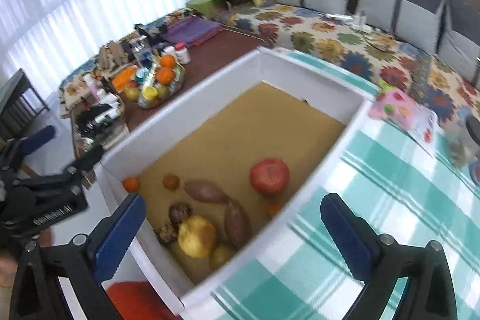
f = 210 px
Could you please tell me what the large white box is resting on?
The white box is resting on a surface covered with a teal and white checked cloth.
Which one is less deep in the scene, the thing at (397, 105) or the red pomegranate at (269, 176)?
Looks like the red pomegranate.
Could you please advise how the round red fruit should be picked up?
Gently, to avoid bruising it.
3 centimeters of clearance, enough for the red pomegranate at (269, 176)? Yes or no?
no
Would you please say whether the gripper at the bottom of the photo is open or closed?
The gripper is open, with its two blue-padded fingers apart.
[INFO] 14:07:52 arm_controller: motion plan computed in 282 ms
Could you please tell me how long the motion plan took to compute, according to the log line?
The motion plan took 282 ms to compute.
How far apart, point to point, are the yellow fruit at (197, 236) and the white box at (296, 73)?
roughly 40.1 centimeters
